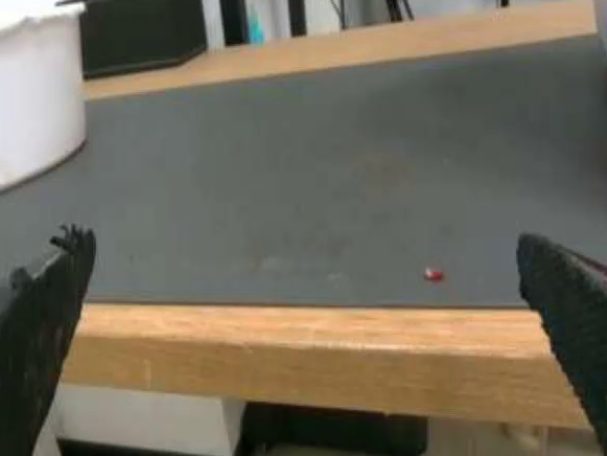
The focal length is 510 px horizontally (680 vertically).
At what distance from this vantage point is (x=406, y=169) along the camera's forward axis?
1.135 ft

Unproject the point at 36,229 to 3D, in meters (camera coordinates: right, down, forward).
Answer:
(-0.190, 0.001, 0.350)

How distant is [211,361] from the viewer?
25.1 centimetres

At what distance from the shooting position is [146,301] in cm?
26.8

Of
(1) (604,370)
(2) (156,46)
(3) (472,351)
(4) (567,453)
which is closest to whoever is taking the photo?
(1) (604,370)

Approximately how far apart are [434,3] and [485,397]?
3.083m

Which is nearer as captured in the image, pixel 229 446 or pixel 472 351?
pixel 472 351

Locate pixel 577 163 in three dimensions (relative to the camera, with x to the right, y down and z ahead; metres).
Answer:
(0.166, -0.029, 0.325)

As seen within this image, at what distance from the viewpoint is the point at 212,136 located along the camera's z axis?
0.461 m

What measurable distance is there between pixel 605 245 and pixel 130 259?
25.3 centimetres

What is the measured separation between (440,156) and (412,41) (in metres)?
0.348

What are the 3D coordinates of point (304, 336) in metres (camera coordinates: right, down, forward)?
(0.000, 0.038, 0.240)

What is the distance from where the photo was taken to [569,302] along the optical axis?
0.112 m

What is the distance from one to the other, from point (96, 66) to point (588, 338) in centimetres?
84.8

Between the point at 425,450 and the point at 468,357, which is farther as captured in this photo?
the point at 425,450

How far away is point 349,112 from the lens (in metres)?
0.456

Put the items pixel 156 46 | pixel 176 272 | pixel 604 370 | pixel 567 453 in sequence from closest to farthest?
pixel 604 370
pixel 176 272
pixel 156 46
pixel 567 453

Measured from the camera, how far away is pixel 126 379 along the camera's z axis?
0.266 m

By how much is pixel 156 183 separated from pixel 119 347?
0.150 m

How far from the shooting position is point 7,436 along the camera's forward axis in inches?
3.33

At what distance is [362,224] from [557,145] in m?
0.145

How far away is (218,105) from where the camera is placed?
55.1cm

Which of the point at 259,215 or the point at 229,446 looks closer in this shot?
the point at 259,215
